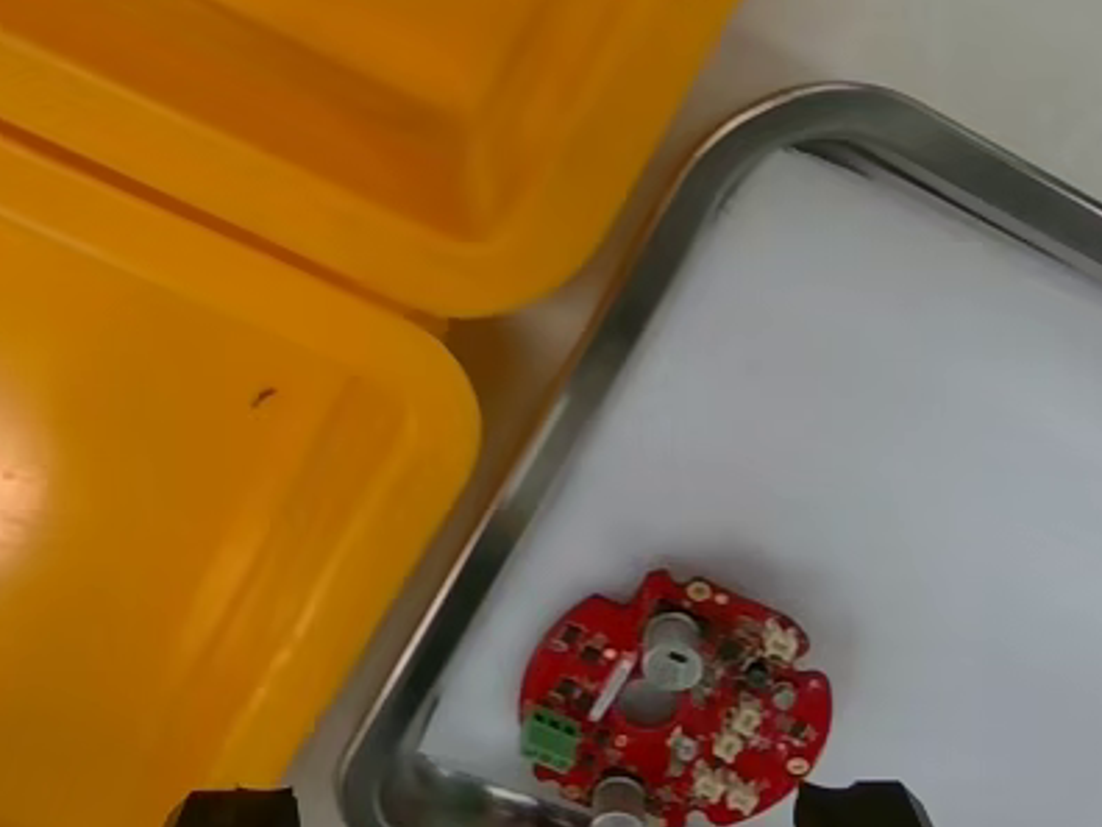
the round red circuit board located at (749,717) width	9.0 centimeters
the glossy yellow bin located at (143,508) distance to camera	29.1 centimeters
